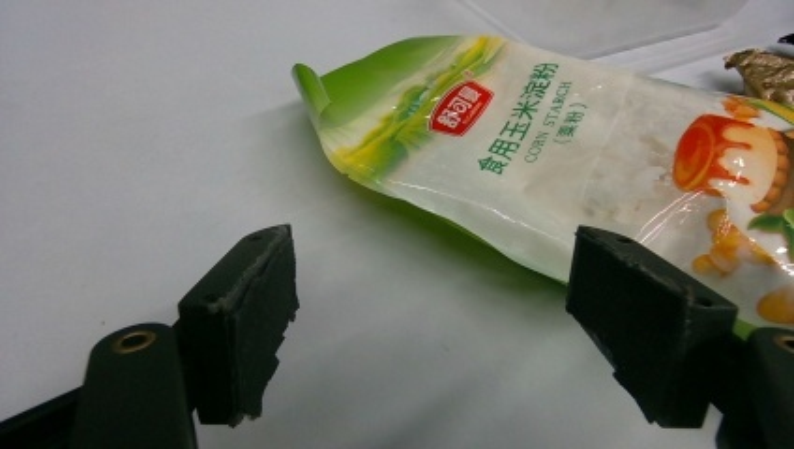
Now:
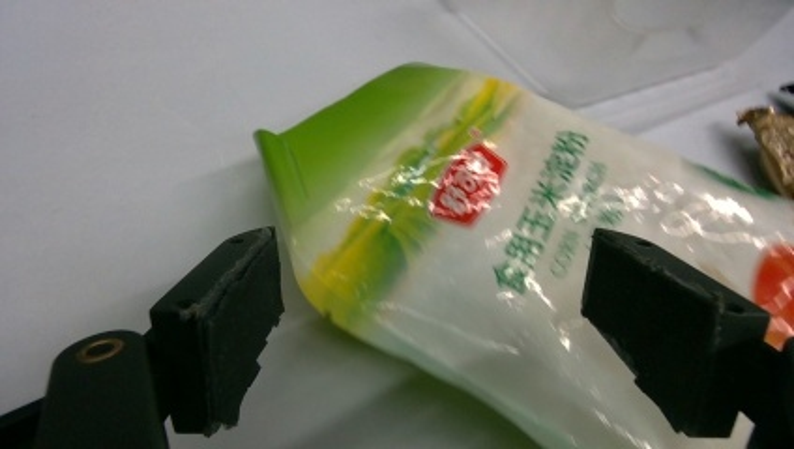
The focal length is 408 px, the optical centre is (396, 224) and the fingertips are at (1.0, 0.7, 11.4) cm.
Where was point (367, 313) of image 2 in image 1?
[377, 182]
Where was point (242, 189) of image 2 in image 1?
[285, 124]
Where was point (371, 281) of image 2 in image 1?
[381, 166]
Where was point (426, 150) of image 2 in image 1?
[426, 86]
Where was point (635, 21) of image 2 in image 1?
out of view
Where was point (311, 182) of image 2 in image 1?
[337, 112]
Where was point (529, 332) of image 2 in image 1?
[503, 196]
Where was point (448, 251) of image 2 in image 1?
[442, 150]
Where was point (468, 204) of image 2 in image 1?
[459, 121]
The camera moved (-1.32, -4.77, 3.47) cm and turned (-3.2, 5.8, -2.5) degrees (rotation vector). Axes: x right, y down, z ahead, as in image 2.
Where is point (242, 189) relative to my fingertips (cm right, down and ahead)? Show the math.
Same point in image 1: (285, 124)
Lens distortion: small
Without the rotation = (285, 124) rotated by (3.2, -5.8, 2.5) degrees = (242, 90)
Parallax in y = 90 - 189 = -99 px
Pixels from centre = 90 - 224 = -134 px
Depth = (focal length * move down - pixels from centre * move ahead) / parallax = (408 * (-4.77) - (-134) * 3.47) / (-99) = (-1946.16 - (-464.98)) / (-99) = -1481.18 / (-99) = 15.0 cm
Right of the camera = (x - centre x) * depth / focal length = (242 - 396) * 15.0 / 408 = -5.7 cm
Down from the camera = (y - centre y) * depth / focal length = (189 - 224) * 15.0 / 408 = -1.3 cm
Offset = (right, down, depth) - fingertips = (-5.7, -1.3, 15.0) - (1.0, 0.7, 11.4) = (-6.7, -2.0, 3.6) cm
Between the fingers? no
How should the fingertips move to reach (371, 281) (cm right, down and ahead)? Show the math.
Same point in image 1: (381, 166)
Lens distortion: small
Without the rotation = (381, 166) rotated by (3.2, -5.8, 2.5) degrees = (342, 140)
Parallax in y = 140 - 281 = -141 px
Pixels from centre = 140 - 224 = -84 px
Depth = (focal length * move down - pixels from centre * move ahead) / parallax = (408 * (-4.77) - (-84) * 3.47) / (-141) = (-1946.16 - (-291.48)) / (-141) = -1654.68 / (-141) = 11.7 cm
Right of the camera = (x - centre x) * depth / focal length = (371 - 396) * 11.7 / 408 = -0.7 cm
Down from the camera = (y - centre y) * depth / focal length = (281 - 224) * 11.7 / 408 = 1.6 cm
Offset = (right, down, depth) - fingertips = (-0.7, 1.6, 11.7) - (1.0, 0.7, 11.4) = (-1.7, 0.9, 0.3) cm
Between the fingers? yes
